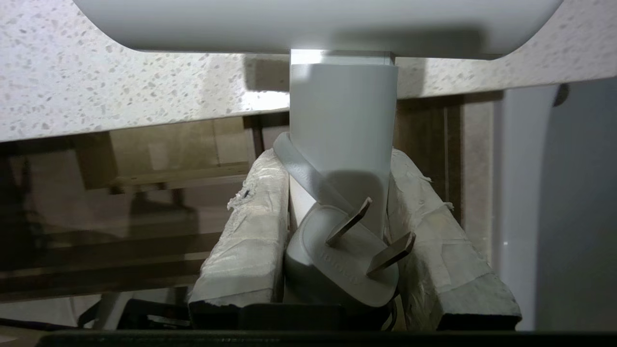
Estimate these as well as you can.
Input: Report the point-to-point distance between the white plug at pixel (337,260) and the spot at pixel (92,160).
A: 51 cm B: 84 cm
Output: B
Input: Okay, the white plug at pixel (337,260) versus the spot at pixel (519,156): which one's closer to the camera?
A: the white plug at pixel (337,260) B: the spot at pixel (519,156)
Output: A
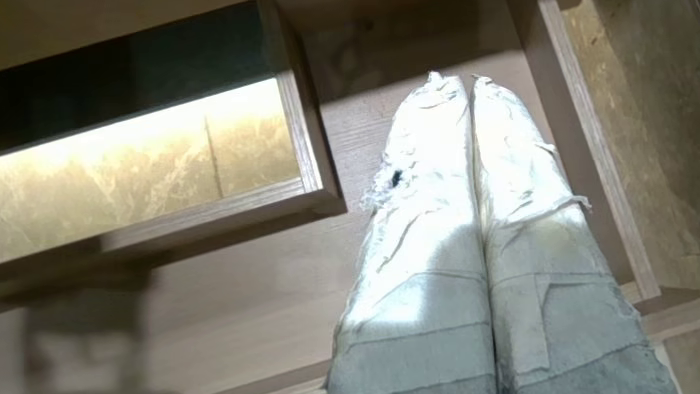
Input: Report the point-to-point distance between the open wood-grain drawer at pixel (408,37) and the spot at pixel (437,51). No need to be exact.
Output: 4 cm.
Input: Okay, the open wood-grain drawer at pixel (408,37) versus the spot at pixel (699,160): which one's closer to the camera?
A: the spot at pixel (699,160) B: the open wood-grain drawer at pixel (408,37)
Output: A
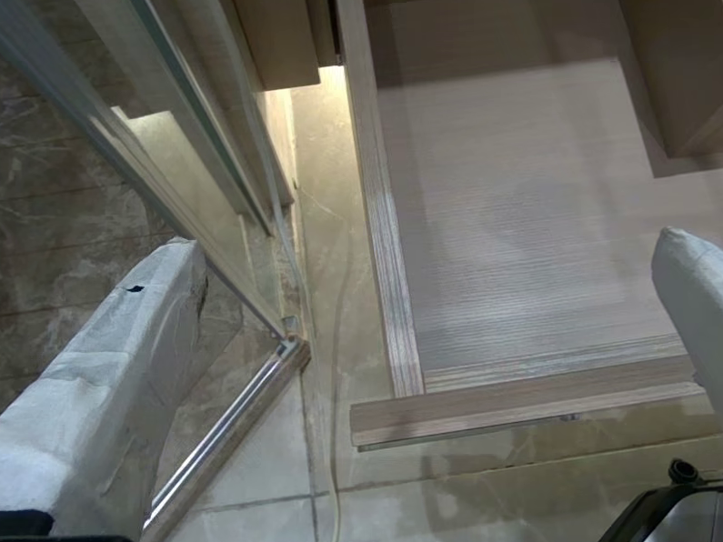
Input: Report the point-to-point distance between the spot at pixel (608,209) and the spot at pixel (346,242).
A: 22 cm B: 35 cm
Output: B
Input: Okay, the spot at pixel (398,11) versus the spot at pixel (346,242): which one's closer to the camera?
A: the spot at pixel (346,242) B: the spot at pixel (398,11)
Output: B
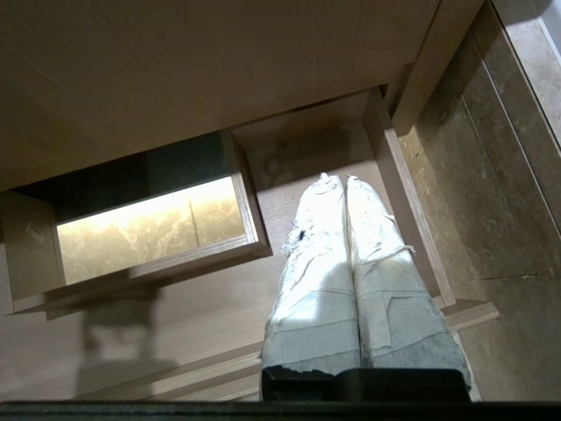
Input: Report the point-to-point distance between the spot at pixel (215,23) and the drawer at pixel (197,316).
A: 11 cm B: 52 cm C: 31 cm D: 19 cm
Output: B
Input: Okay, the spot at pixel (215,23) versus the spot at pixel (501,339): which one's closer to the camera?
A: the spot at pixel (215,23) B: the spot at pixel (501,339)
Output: A
